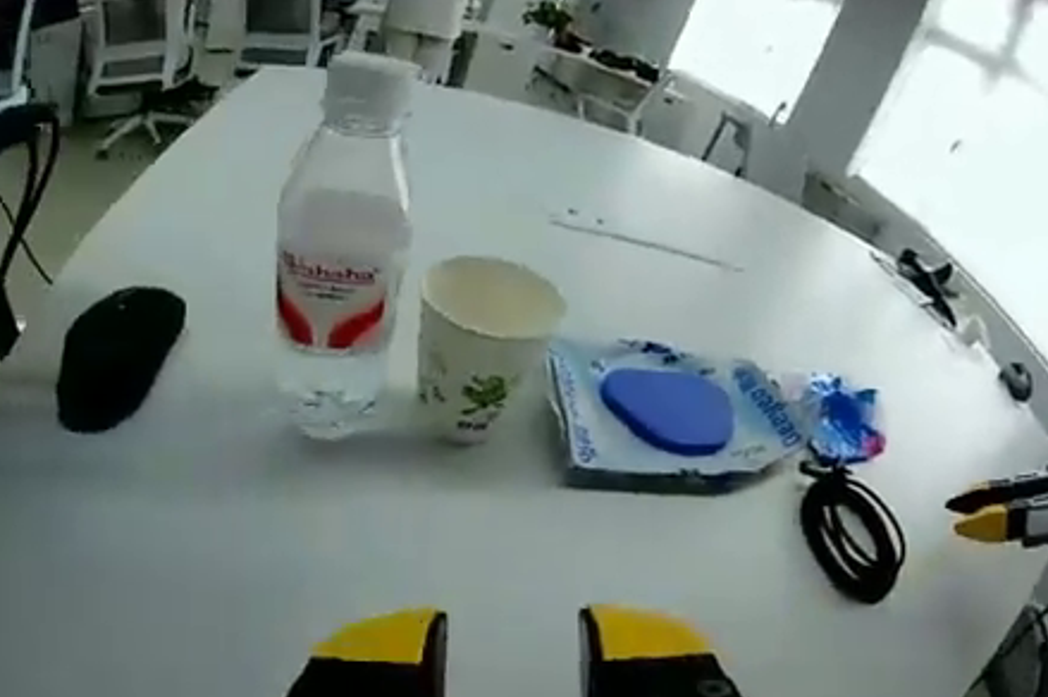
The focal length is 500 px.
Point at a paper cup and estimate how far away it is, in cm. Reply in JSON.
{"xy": [490, 311], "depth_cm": 25.2}
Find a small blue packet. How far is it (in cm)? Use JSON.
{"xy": [602, 440], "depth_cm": 29.1}
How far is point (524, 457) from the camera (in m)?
0.275
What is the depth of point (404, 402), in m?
0.276
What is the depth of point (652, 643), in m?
0.086
